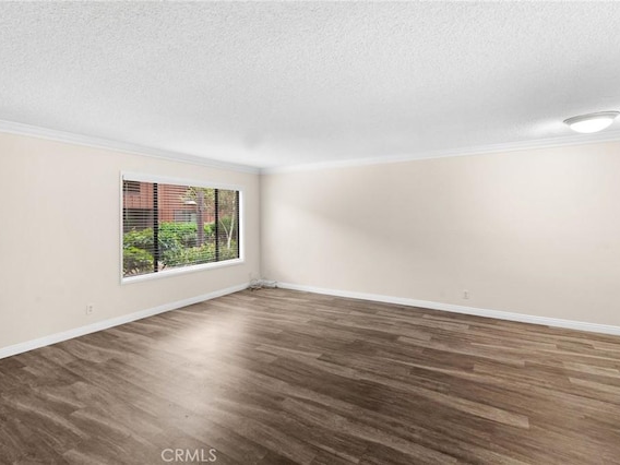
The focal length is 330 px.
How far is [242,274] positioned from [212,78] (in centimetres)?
465

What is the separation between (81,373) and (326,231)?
4.18 meters

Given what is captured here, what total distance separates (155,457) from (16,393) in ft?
5.32

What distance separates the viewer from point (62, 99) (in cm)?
275

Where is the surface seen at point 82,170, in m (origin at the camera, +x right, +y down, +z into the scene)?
(-2.80, -0.76, 4.00)

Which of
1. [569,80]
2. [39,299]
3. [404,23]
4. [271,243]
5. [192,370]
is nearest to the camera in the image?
[404,23]

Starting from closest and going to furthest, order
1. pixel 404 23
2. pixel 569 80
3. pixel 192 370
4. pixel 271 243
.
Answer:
pixel 404 23 < pixel 569 80 < pixel 192 370 < pixel 271 243

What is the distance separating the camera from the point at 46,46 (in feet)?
6.19

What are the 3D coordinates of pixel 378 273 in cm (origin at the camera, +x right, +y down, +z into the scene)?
(114, 69, 565)

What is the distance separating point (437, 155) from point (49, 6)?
188 inches

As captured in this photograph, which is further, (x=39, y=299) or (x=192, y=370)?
(x=39, y=299)

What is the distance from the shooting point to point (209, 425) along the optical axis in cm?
227

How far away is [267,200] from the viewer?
22.4 ft

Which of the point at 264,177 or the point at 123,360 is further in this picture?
the point at 264,177

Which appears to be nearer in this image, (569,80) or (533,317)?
(569,80)

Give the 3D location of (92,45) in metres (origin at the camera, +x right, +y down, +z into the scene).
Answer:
(-1.26, -1.08, 1.89)

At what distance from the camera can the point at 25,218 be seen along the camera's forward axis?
3.51 m

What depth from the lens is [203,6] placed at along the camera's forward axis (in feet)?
5.15

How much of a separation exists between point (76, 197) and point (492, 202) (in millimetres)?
5474

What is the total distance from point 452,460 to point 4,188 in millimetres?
4581

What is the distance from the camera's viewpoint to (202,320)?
4.62 metres

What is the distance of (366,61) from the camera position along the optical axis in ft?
7.11

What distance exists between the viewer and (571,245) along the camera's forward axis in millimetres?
4362
